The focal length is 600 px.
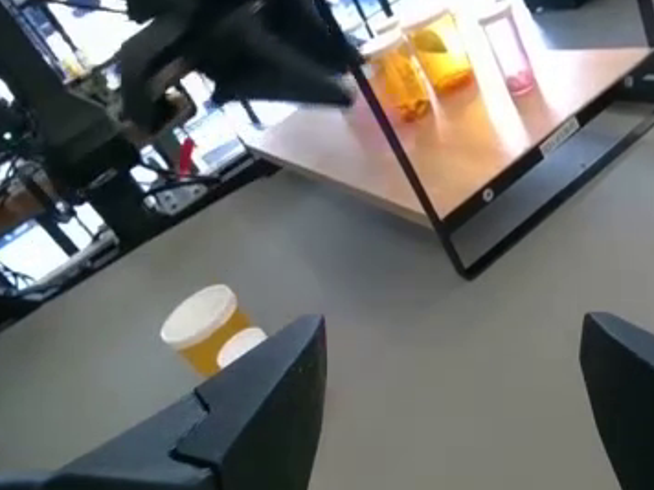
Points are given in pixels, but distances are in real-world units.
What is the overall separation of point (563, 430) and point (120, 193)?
0.571m

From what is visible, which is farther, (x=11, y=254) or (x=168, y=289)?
(x=11, y=254)

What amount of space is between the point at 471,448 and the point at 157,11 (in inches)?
10.52

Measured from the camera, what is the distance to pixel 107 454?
0.213 feet

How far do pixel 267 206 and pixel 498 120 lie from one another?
0.949ft

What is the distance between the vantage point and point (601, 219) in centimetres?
33.3

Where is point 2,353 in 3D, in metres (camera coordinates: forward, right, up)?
(0.644, -0.318, -0.108)

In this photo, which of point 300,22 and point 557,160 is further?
point 557,160

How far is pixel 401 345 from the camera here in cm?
33.4

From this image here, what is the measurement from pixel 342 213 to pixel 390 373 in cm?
22.1

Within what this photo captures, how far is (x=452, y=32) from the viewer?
469 millimetres

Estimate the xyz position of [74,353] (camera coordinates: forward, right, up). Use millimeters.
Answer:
(554, -215, -94)

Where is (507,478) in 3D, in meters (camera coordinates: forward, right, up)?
(0.229, 0.071, -0.092)

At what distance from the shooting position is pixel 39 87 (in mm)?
618

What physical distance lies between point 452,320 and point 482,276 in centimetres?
3.7

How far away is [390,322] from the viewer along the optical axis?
358mm

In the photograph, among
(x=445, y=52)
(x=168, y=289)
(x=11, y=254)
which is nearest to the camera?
(x=445, y=52)

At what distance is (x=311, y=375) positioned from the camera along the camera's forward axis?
0.304ft

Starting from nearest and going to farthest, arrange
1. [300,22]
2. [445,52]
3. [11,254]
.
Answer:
1. [300,22]
2. [445,52]
3. [11,254]

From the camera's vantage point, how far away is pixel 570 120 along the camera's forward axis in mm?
352

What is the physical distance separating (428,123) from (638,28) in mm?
2683

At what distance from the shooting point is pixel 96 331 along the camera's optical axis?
1.867 ft

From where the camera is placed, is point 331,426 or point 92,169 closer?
point 331,426
